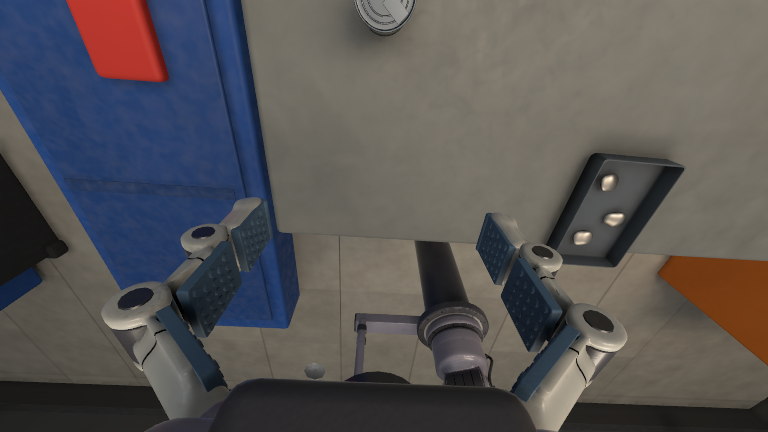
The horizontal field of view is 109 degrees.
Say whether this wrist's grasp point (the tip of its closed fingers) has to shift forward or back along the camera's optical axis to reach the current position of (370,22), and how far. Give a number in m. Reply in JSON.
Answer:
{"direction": "forward", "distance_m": 0.137}

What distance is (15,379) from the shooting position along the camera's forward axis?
7.990 feet

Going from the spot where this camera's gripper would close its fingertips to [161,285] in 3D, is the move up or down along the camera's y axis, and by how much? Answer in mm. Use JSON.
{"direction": "down", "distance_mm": 17}

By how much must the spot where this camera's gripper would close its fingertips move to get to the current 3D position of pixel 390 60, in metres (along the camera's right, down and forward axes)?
(0.013, -0.228, 0.256)

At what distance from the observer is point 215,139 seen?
3.205 feet

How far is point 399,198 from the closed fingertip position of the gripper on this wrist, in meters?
0.38

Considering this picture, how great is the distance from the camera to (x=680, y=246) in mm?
572

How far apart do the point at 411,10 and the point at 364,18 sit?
0.05 meters

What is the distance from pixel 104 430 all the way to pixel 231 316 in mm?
2286

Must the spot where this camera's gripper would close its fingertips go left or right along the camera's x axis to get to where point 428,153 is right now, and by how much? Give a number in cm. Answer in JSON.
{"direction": "right", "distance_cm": 7.9}

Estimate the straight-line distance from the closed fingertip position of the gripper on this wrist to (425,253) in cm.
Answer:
71.4

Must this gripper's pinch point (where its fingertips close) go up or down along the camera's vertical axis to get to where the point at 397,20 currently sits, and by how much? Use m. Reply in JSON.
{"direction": "up", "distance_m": 0.199}

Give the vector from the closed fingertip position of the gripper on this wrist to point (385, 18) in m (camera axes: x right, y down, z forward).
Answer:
(0.005, -0.202, 0.136)

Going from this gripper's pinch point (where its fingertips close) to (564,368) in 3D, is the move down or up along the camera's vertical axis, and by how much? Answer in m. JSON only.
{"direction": "down", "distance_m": 0.035}

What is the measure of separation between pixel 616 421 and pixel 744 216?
3.09 meters

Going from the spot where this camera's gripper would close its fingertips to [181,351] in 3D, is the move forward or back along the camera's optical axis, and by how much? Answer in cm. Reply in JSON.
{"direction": "back", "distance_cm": 7.4}

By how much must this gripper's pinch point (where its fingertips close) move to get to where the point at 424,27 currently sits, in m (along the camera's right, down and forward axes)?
(0.059, -0.261, 0.235)

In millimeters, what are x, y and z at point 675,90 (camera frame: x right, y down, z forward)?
(442, -190, 416)

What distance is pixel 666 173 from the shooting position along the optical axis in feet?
1.55

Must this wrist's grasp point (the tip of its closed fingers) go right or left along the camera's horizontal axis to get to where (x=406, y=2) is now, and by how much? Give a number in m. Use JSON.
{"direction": "right", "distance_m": 0.026}
